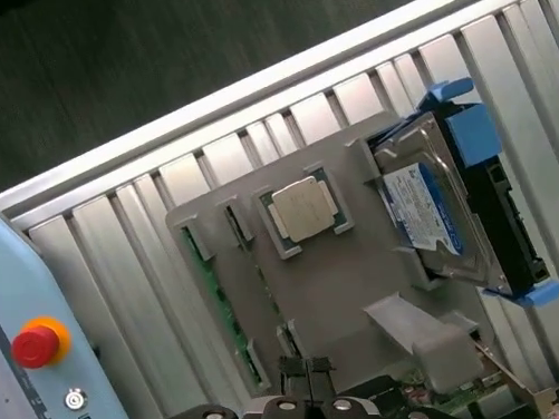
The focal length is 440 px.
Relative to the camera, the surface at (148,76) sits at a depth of 1.229 m.
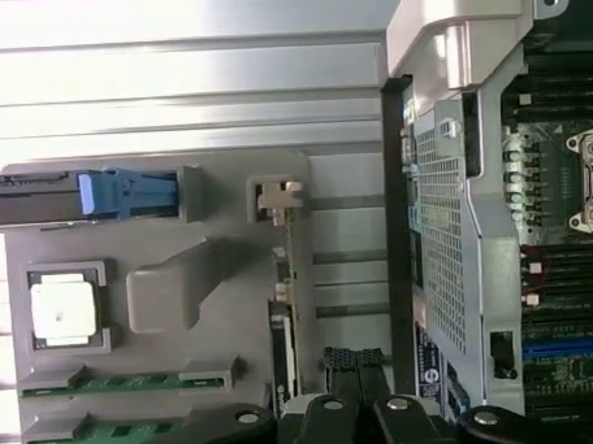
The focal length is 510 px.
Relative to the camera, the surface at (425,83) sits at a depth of 0.286 m.
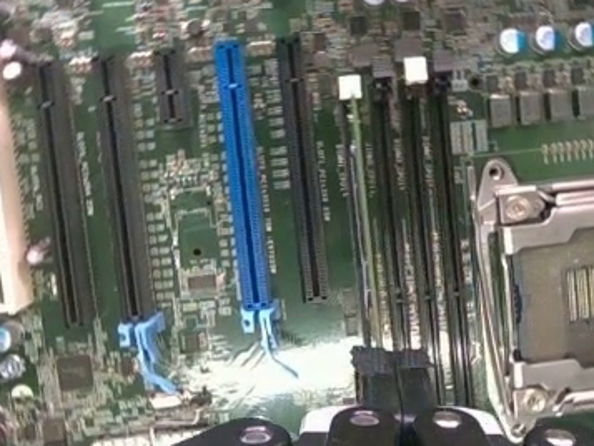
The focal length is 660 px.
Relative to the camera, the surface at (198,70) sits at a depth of 0.229 m.
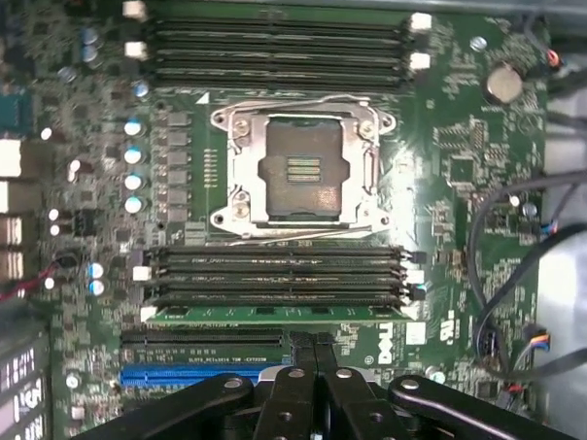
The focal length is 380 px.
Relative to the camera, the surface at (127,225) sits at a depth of 0.217 m.
